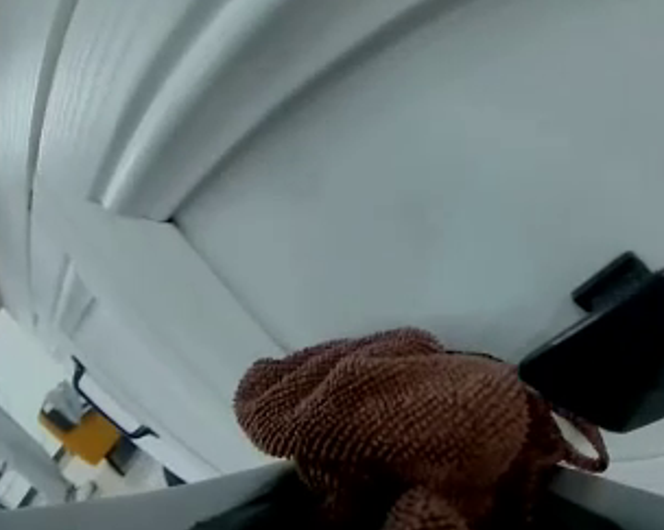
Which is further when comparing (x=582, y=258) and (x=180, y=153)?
(x=180, y=153)

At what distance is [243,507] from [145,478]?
2198mm

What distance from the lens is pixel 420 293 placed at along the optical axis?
2.56 inches

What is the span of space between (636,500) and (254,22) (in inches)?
4.95

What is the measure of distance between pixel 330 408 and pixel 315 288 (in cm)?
2.8

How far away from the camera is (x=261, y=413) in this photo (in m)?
0.08

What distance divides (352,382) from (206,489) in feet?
0.15

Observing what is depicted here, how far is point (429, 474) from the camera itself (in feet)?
0.21

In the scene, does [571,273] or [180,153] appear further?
[180,153]

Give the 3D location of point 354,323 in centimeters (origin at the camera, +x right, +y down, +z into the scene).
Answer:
(0.5, 1.4, 7.8)

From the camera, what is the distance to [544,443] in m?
0.07

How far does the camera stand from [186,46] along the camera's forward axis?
5.3 centimetres

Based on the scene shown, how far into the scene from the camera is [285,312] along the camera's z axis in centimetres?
8.8

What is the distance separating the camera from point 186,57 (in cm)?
5.4

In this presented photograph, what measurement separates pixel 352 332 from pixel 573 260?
0.05m

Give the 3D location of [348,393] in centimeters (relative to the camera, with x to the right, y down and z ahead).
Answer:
(0.3, 2.9, 7.3)

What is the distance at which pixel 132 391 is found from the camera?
0.23m

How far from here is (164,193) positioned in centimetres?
7.9

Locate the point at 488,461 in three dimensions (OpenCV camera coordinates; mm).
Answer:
(35, 46, 63)
